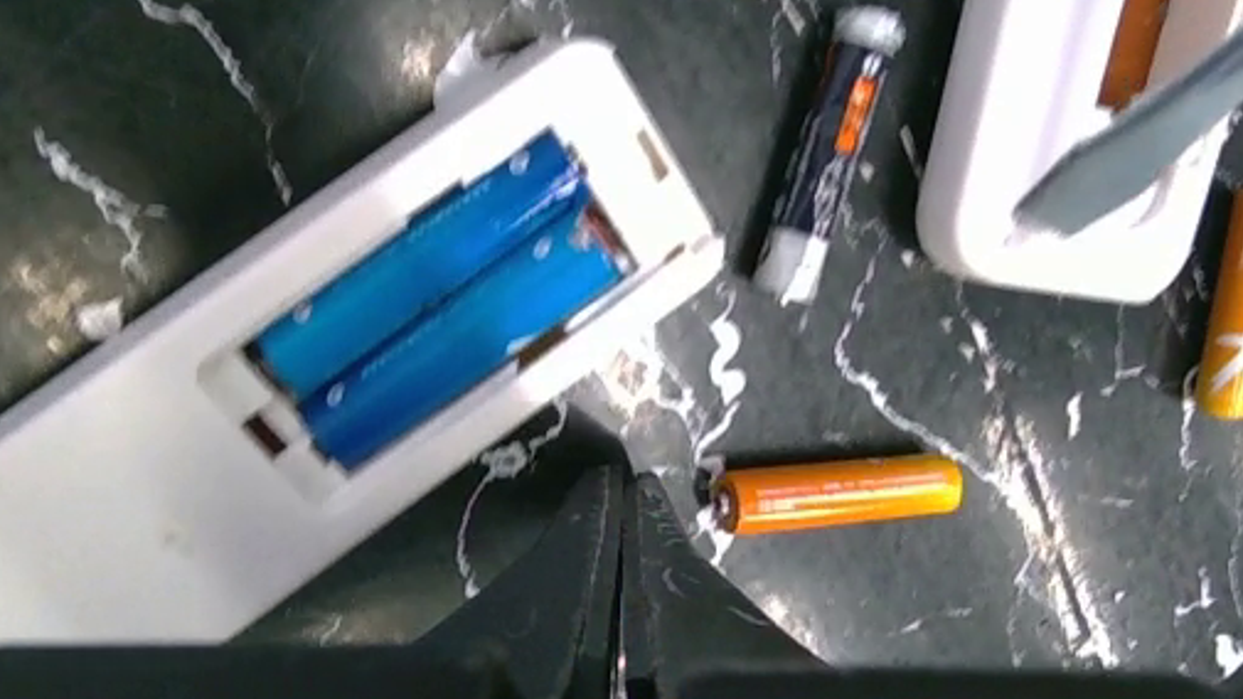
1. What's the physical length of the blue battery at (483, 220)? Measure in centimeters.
4.3 cm
